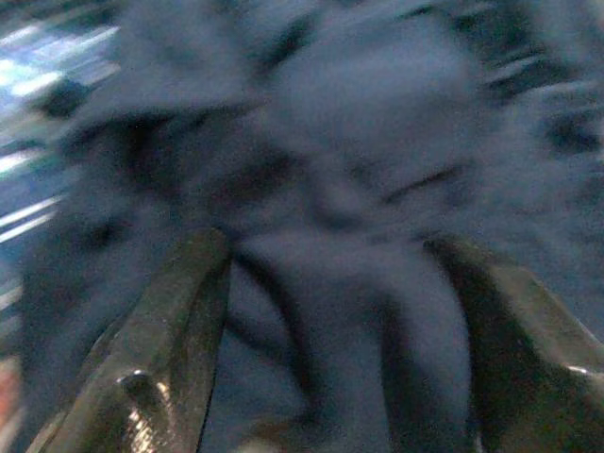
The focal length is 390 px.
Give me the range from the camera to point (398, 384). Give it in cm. 8 centimeters
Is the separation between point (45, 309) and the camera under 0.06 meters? no
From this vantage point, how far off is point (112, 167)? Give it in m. 0.11 meters
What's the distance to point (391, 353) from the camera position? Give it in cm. 8 centimeters
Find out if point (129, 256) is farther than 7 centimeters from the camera yes
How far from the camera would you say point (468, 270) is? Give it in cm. 8 centimeters
